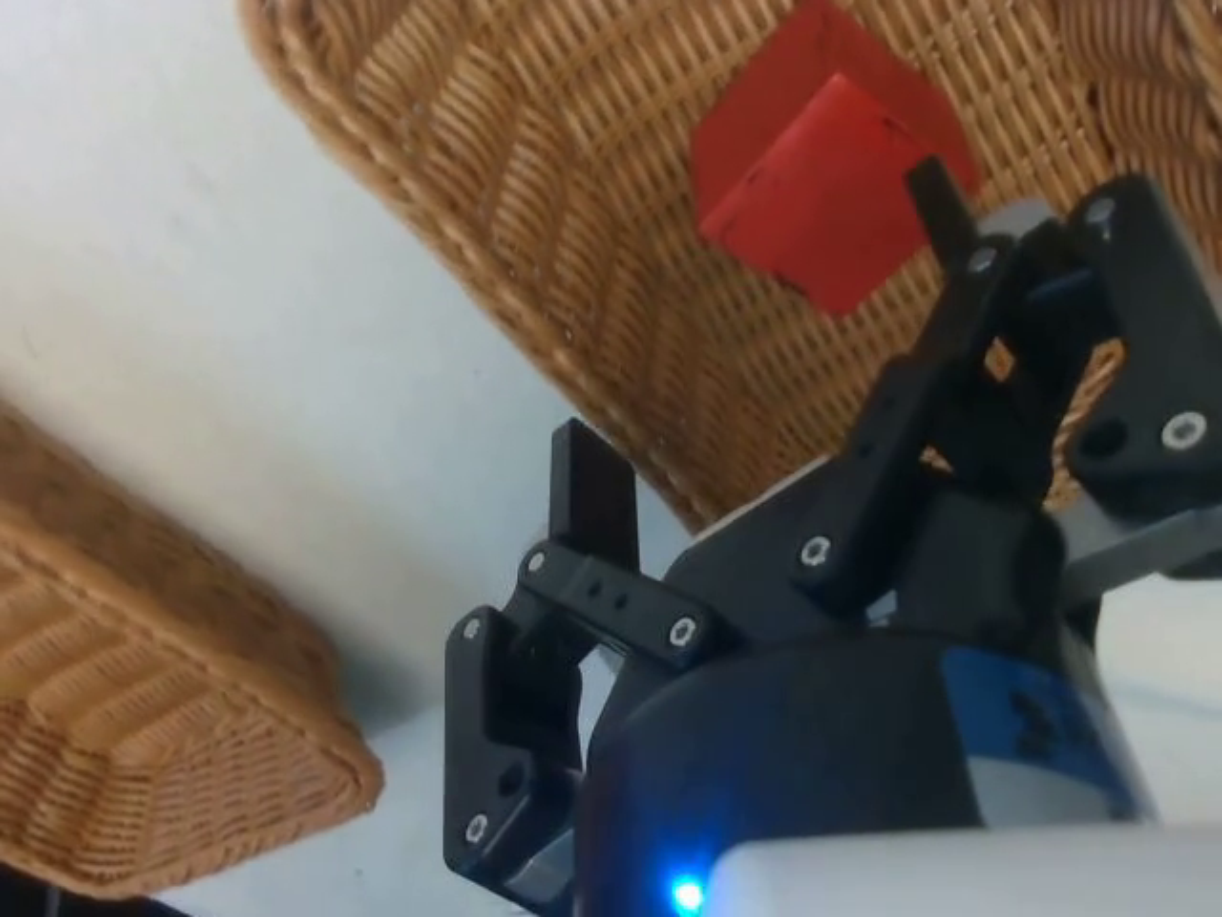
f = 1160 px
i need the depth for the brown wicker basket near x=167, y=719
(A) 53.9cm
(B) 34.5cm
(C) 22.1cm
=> A
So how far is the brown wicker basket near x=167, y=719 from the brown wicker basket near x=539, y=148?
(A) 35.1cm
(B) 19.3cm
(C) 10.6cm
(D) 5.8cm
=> A
